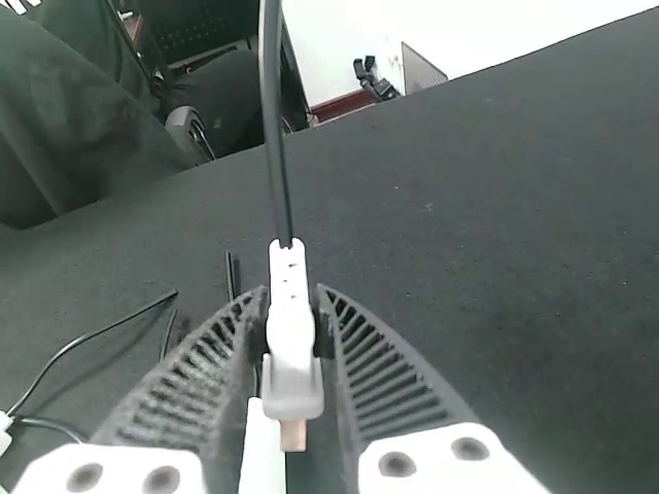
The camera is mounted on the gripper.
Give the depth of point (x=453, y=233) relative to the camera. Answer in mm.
301 millimeters
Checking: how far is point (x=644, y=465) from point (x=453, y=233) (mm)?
155 millimeters
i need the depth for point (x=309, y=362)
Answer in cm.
11.7 centimeters
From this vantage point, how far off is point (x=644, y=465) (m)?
0.188 meters
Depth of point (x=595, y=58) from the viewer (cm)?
39.6 centimeters
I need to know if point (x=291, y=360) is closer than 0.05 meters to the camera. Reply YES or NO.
NO
